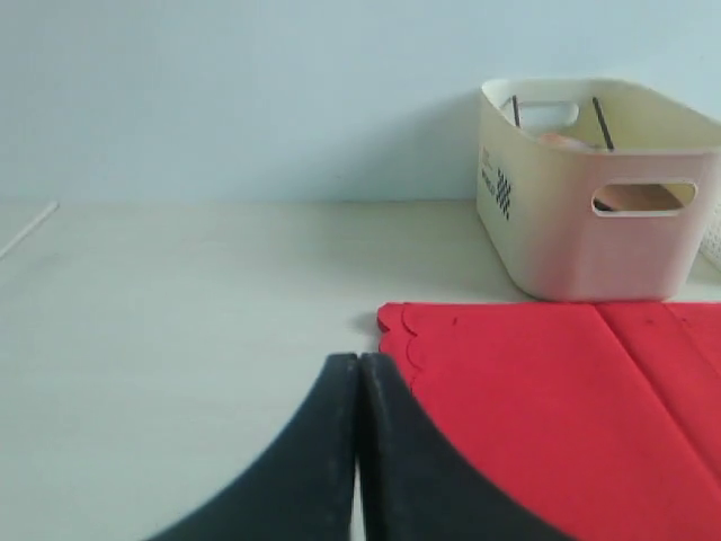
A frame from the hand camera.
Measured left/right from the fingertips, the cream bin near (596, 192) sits 7in to the right.
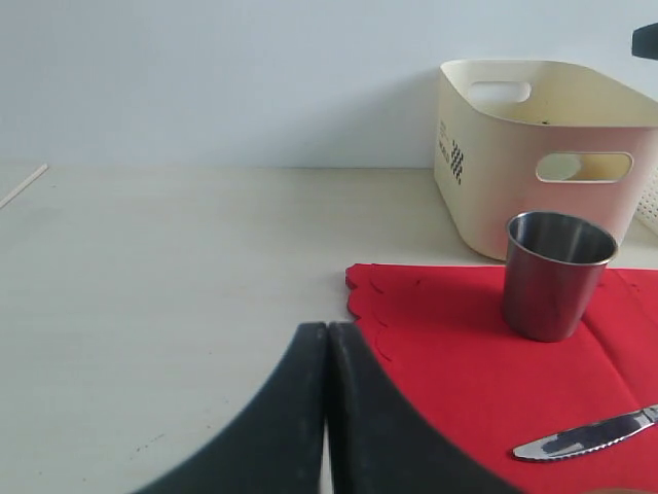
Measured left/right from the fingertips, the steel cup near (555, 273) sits 6in to the right.
